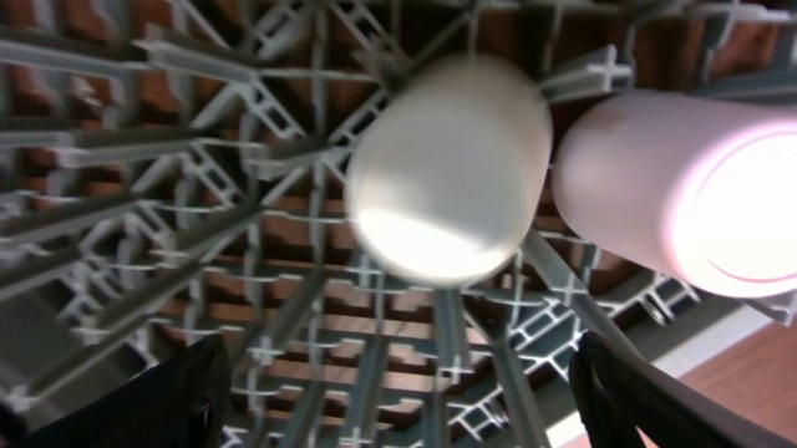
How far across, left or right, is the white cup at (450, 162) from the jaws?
It's 1.6 centimetres right.

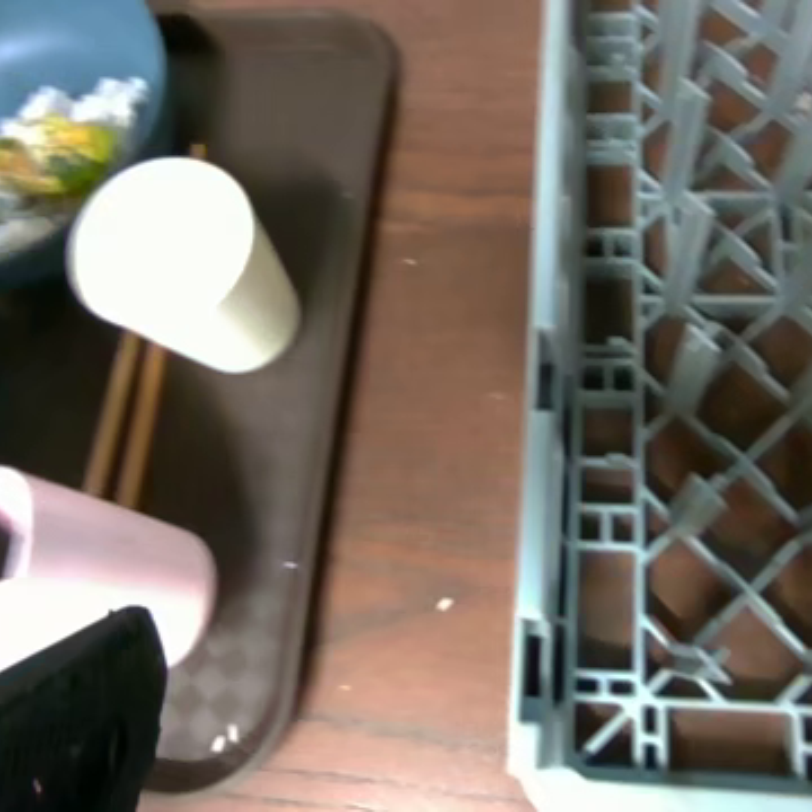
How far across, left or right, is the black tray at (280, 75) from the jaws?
It's 13.3 centimetres left.

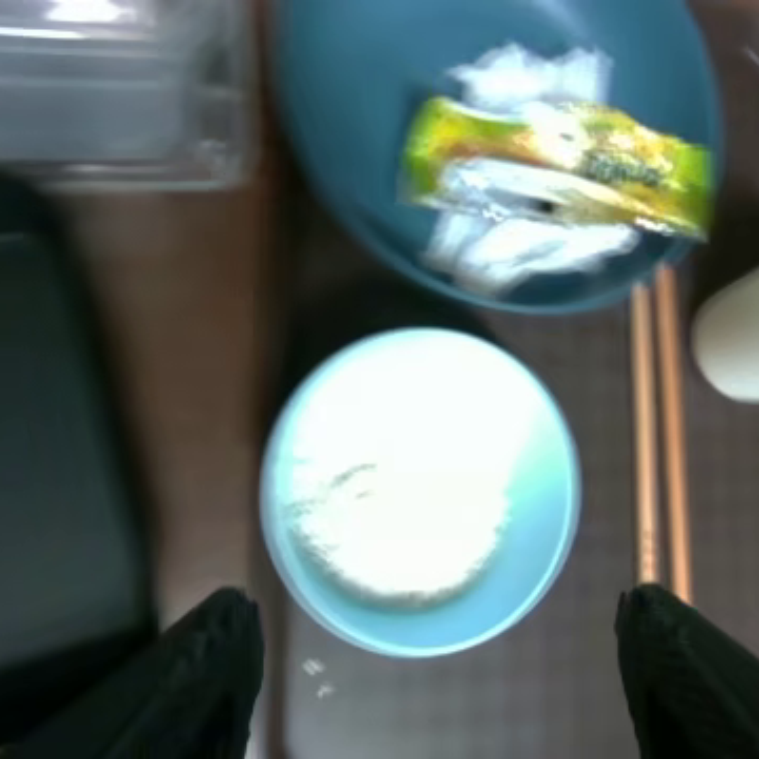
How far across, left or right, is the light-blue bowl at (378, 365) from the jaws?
It's 2.1 centimetres left.

